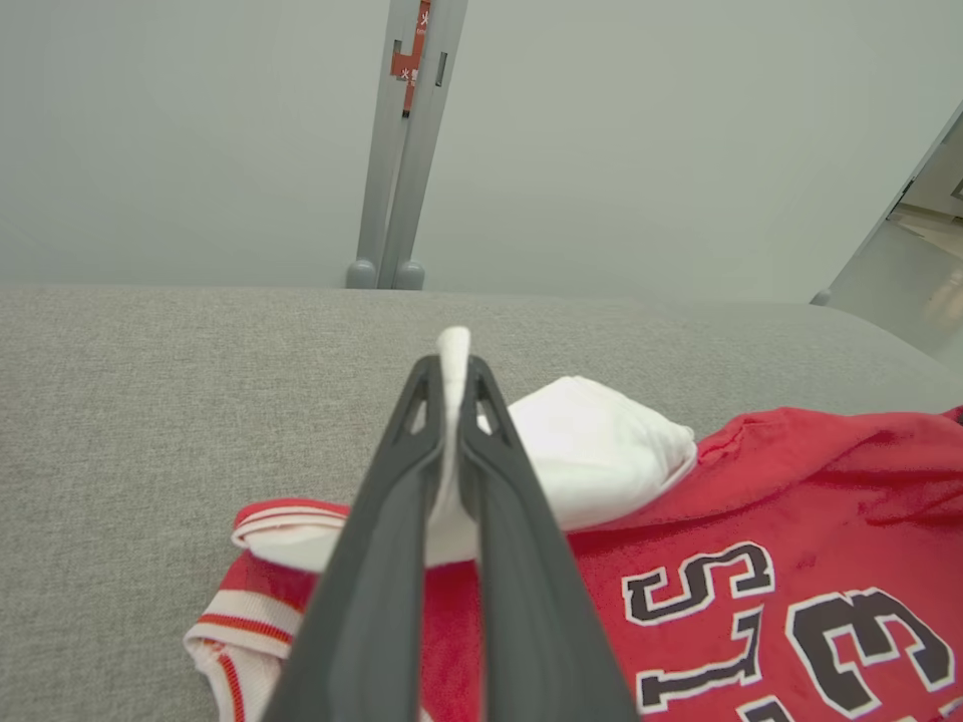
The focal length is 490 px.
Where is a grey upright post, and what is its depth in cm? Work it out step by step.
Pixel: (400, 150)
Endpoints: (372, 139), (435, 148)
Span in pixels = sqrt((435 - 372)^2 + (148 - 139)^2) = 64 px
Physical span: about 7.6 cm
Depth = focal length * physical span / span in pixels = 490 * 7.6 / 64 = 58.2 cm
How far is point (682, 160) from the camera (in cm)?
71.4
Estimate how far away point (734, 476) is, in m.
0.222
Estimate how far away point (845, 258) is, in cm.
97.3
